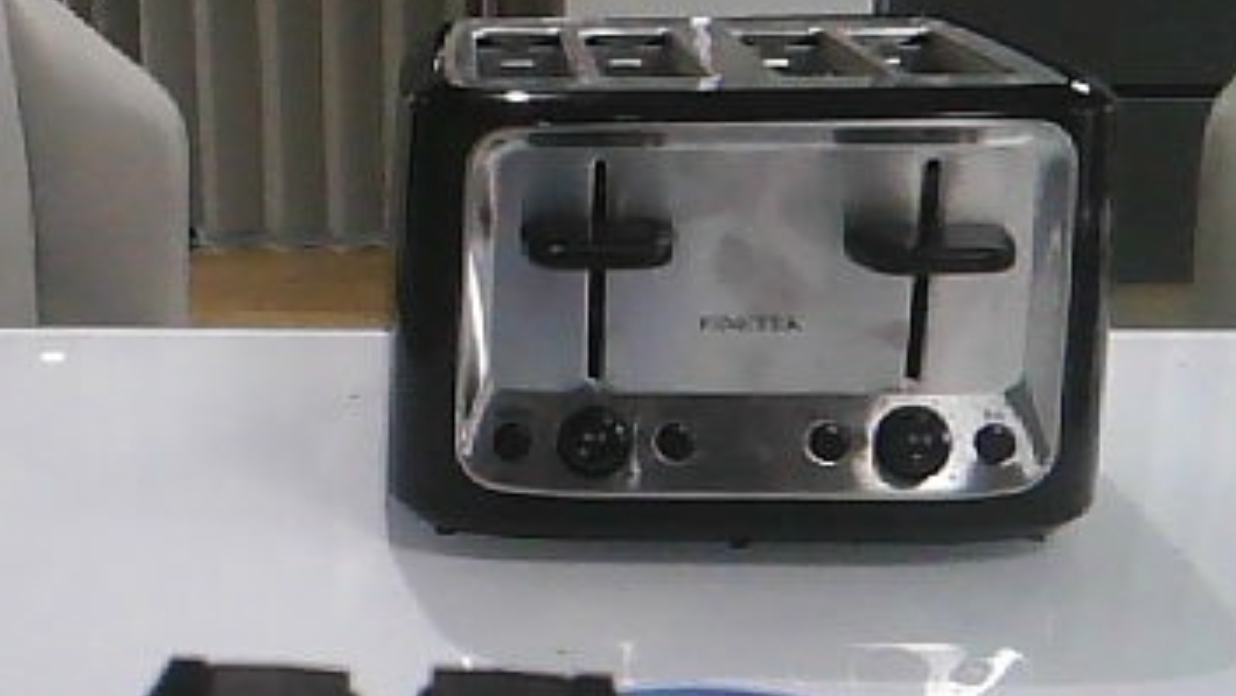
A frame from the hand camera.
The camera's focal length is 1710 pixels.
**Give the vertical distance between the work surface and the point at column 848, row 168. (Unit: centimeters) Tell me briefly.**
It's 14.6cm up.

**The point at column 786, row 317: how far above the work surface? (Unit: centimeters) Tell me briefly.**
Its height is 9.2cm.

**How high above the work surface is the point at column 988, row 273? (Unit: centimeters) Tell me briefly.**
Its height is 11.1cm.

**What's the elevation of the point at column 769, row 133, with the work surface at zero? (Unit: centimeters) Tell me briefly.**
It's 15.8cm up.

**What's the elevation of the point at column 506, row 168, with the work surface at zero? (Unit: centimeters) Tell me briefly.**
Its height is 14.6cm.

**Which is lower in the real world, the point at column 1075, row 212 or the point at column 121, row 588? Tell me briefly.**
The point at column 121, row 588 is lower.

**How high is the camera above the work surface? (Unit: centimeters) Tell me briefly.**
The camera is at 26.5cm.

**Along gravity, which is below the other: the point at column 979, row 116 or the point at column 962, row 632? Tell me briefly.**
The point at column 962, row 632 is lower.

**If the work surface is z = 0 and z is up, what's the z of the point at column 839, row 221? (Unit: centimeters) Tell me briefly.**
Its height is 12.7cm.

